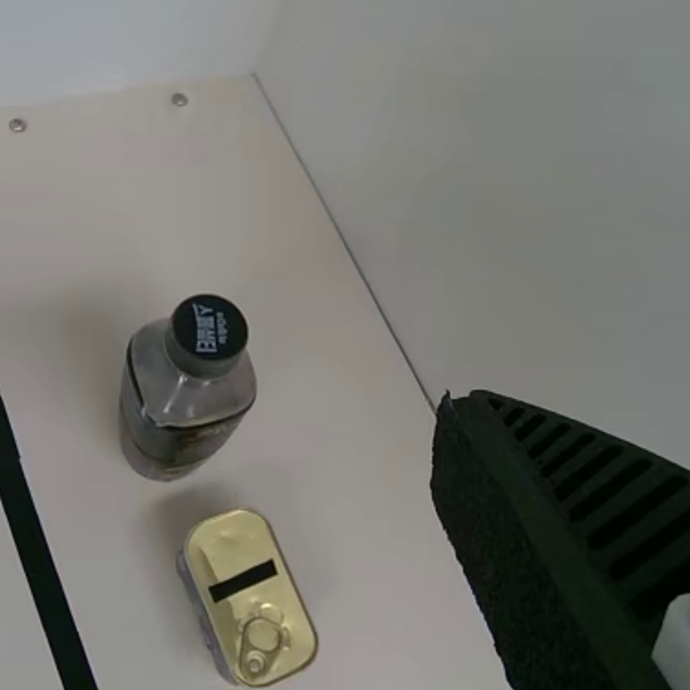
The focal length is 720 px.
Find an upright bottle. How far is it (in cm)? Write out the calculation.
Pixel: (183, 396)
Edge pixels: (121, 388), (257, 388)
Size in pixels = 257 - 121 = 136 px
Physical size ~ 7.6 cm
Depth = focal length * physical size / size in pixels = 720 * 7.6 / 136 = 40.2 cm
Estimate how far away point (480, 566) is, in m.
0.096
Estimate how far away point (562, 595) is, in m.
0.071
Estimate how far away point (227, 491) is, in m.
0.496
